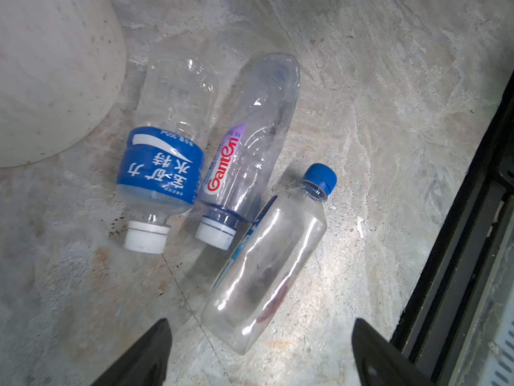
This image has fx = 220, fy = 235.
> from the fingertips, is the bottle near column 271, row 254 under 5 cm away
nope
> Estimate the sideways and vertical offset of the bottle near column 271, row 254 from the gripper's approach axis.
right: 1.0 cm / down: 2.8 cm
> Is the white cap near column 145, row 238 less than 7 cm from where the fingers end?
nope
